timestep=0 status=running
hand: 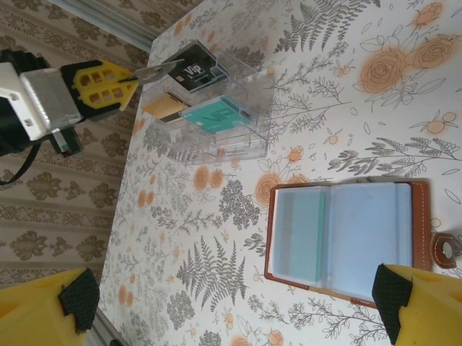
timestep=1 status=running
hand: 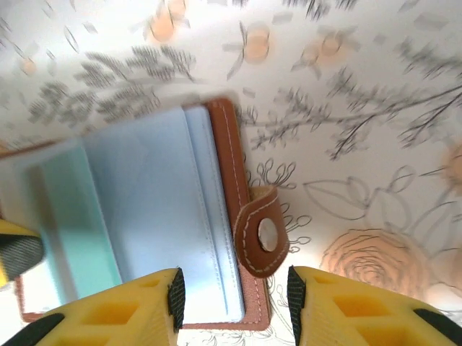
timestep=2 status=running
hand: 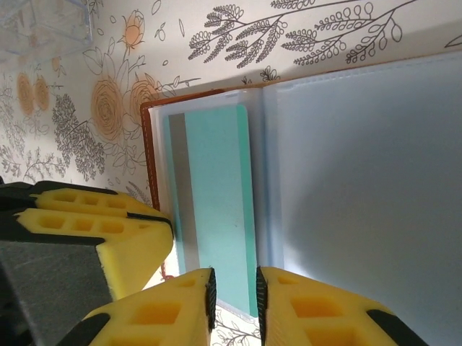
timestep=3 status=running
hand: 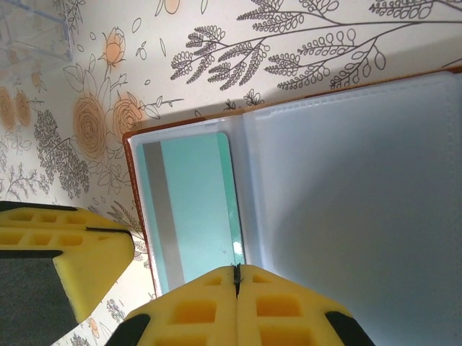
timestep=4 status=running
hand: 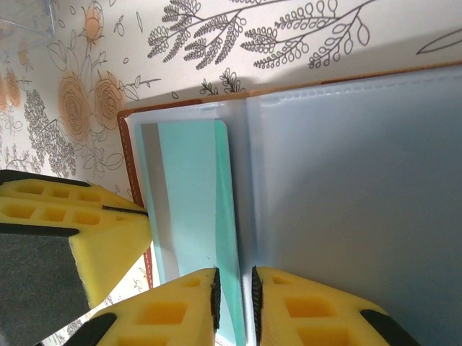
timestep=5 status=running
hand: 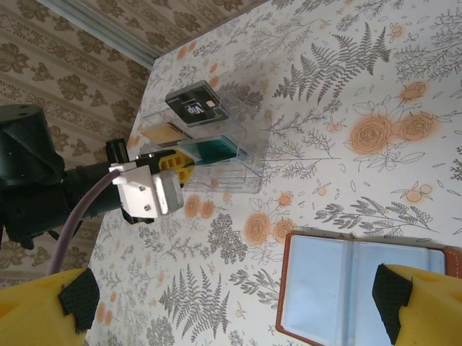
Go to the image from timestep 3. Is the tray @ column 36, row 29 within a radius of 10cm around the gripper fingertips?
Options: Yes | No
No
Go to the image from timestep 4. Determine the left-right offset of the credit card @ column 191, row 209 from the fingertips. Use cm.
left: 1.7cm
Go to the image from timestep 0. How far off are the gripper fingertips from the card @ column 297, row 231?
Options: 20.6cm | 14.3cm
20.6cm
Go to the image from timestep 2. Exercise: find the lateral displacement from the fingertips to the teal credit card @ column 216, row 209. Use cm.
left: 0.8cm
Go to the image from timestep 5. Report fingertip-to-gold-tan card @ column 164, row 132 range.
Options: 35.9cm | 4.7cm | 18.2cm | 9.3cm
35.9cm
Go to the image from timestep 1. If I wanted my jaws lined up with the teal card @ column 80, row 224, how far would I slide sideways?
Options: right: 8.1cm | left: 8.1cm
left: 8.1cm
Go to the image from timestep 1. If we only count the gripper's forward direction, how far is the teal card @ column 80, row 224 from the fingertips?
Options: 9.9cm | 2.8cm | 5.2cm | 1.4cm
5.2cm
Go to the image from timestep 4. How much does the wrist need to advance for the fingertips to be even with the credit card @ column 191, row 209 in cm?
2.2cm
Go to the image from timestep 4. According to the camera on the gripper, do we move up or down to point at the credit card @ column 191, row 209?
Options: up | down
up
